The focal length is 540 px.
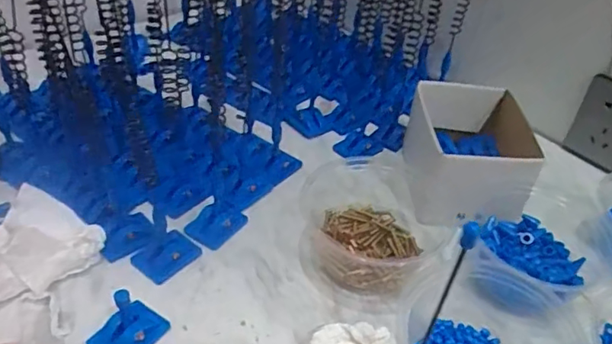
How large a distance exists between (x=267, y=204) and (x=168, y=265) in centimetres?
10.6

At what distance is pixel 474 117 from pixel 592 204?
13.6 cm

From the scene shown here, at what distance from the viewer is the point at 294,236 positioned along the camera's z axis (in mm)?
453

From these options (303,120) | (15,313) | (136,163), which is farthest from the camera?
(303,120)

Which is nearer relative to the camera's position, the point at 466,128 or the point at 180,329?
the point at 180,329

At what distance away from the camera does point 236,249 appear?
435 mm

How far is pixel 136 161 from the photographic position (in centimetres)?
49.6

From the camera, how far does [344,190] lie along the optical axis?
497 millimetres

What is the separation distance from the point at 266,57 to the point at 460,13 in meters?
0.235

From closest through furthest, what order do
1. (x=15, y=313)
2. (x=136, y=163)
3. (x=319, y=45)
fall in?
(x=15, y=313) < (x=136, y=163) < (x=319, y=45)

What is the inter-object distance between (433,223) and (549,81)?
0.751 feet

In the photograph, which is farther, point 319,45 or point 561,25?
point 319,45

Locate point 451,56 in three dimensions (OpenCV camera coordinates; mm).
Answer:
(171, -136, 626)

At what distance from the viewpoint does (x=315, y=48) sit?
67.4cm

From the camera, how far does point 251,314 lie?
39.2cm

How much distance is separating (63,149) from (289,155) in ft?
0.680

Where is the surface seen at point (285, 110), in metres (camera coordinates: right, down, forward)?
(-0.022, -0.066, 0.588)

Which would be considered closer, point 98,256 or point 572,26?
point 98,256

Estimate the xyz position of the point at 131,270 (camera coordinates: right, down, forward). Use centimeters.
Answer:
(-13.2, 7.4, 41.4)

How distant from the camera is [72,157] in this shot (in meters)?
0.500

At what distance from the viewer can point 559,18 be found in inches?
21.12

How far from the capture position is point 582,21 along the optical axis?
0.522 m

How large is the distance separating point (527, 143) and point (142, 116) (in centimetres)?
37.6
